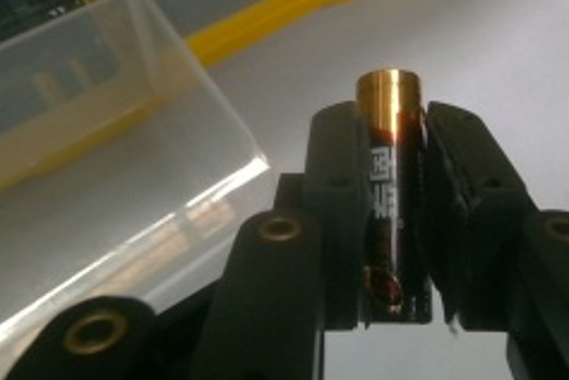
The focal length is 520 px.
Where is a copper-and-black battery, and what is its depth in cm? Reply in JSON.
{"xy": [387, 97], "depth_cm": 10.2}
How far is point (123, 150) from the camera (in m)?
0.235
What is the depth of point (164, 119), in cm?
24.5
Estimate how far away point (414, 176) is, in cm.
9.6
